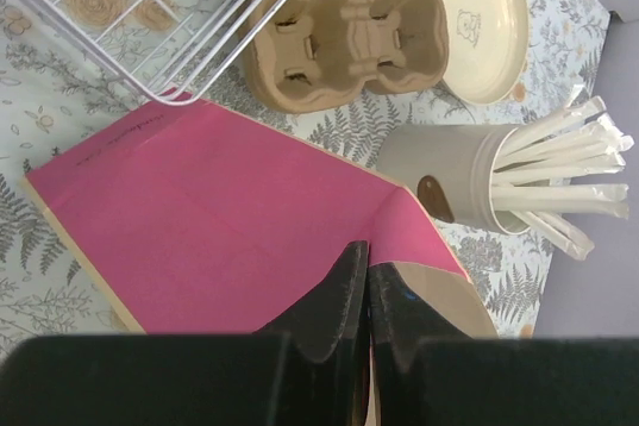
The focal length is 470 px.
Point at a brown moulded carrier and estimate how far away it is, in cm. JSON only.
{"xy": [334, 42], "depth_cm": 40.8}
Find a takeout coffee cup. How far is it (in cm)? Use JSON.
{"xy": [443, 161], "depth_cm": 45.1}
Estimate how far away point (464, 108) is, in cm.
60.6
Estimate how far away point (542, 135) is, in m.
0.428
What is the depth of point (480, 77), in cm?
60.8
